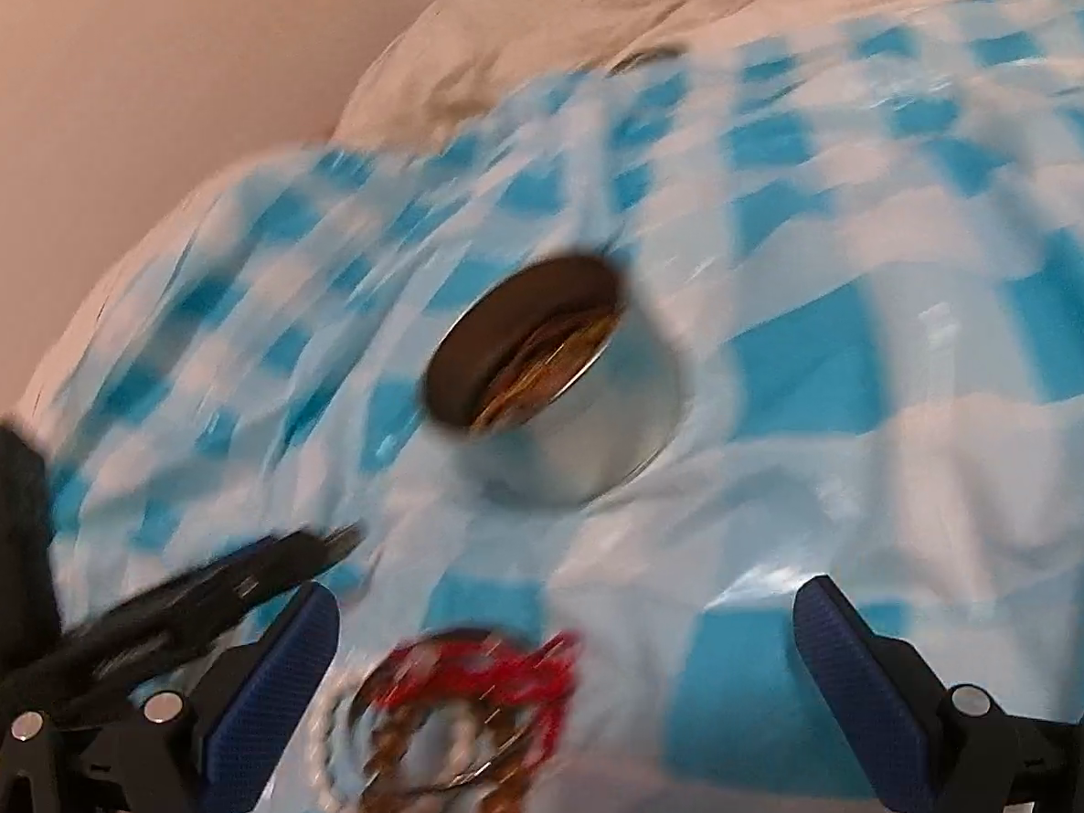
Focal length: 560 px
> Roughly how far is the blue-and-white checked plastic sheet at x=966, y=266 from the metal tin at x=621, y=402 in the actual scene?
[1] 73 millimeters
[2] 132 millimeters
2
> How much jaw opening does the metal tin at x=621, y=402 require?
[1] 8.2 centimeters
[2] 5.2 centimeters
1
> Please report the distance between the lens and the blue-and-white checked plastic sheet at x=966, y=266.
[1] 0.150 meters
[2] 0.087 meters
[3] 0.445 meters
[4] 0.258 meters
1
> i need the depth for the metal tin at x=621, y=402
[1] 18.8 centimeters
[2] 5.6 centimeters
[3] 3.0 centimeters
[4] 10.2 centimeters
1
